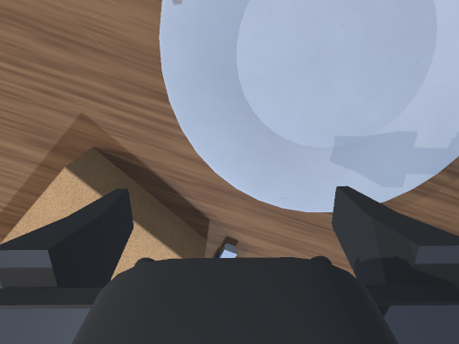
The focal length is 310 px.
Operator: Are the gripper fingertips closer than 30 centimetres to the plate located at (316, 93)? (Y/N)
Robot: Y.
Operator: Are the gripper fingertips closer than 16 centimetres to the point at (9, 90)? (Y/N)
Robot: N.
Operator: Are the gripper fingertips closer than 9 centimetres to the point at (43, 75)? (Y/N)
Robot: N.
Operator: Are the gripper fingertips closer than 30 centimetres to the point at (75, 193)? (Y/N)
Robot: Y.
